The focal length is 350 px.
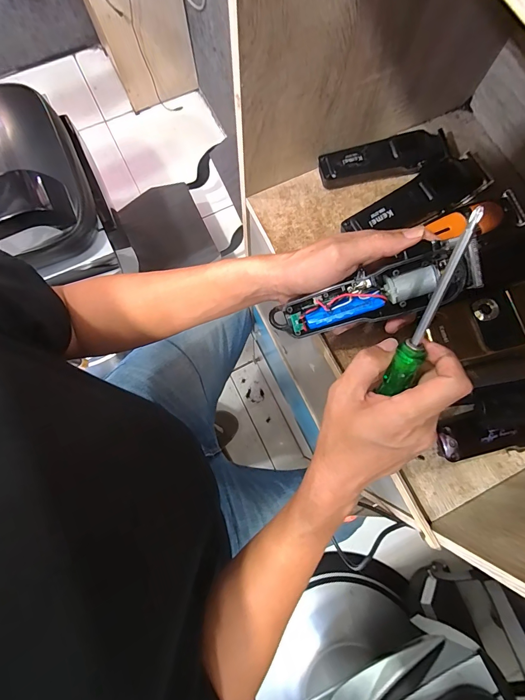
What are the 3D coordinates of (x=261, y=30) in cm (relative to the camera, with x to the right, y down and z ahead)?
(0.0, -21.2, 23.3)

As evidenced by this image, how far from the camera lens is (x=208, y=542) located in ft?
1.25

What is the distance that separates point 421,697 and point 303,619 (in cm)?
50.9

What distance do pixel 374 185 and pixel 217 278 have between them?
21.3 centimetres

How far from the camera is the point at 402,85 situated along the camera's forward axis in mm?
340

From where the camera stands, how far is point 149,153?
1381 mm

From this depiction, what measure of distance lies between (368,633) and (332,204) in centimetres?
110.0

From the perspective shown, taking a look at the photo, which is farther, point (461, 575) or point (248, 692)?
point (461, 575)

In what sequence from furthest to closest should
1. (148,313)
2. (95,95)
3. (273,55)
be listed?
(95,95)
(148,313)
(273,55)

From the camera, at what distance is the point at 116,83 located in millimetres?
1444

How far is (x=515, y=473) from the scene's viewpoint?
1.079ft

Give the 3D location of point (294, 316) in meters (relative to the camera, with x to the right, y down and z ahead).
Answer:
(0.028, -0.030, 0.312)

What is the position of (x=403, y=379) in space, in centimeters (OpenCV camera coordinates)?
(11.0, 2.3, 27.4)

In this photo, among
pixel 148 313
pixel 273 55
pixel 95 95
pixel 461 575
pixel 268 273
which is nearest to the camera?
pixel 273 55

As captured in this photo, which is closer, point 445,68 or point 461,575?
point 445,68

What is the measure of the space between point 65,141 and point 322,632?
4.687ft

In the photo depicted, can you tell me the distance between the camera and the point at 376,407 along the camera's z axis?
266 mm

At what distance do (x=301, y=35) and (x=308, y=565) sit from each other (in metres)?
0.42

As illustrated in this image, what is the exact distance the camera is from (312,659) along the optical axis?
0.96 meters

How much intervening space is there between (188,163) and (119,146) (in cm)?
26.7

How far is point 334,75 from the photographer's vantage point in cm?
29.4

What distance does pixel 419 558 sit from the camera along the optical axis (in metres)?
1.08
